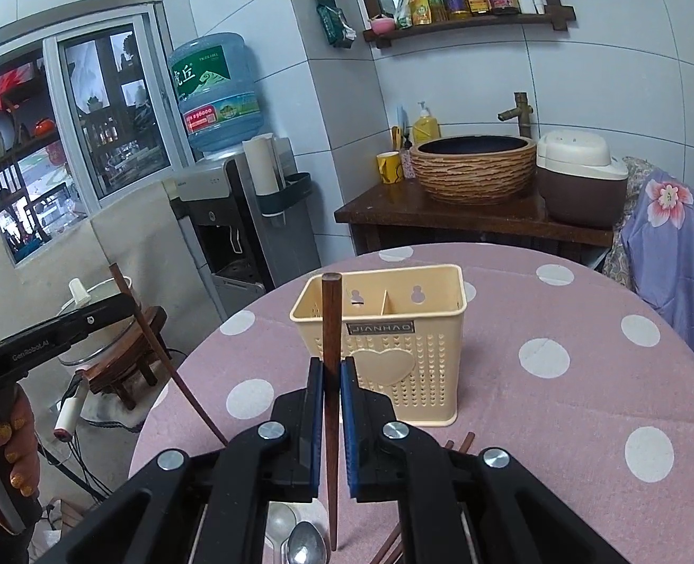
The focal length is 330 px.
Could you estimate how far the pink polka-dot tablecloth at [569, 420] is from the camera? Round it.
~26 centimeters
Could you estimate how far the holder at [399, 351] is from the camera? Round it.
~26 centimeters
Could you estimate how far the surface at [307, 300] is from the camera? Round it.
~29 centimeters
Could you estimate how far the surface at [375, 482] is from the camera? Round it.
~6 centimeters
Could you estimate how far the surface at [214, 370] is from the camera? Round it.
~46 centimeters
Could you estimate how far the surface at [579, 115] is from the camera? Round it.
~77 centimeters
